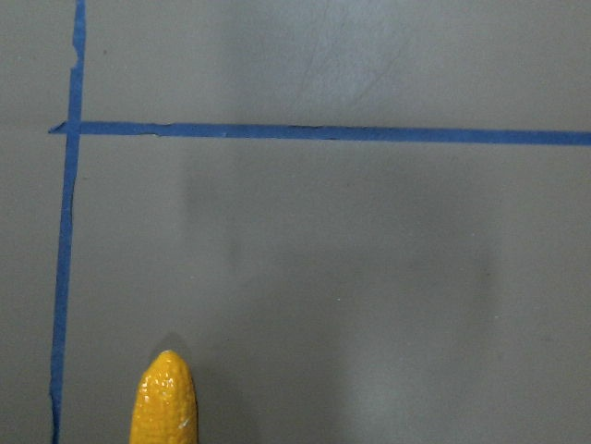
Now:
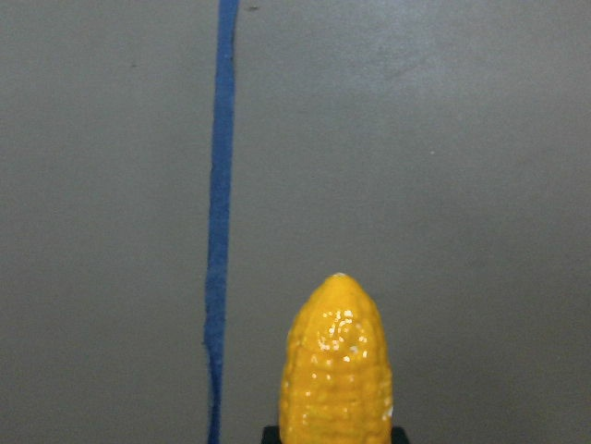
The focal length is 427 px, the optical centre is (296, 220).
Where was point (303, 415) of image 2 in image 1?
out of view
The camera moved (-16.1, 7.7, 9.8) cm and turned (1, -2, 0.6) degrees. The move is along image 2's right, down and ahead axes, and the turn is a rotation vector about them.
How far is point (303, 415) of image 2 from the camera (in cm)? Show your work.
In image 1: out of view, so can't triangulate
Depth by eye ≈ 13.9 cm
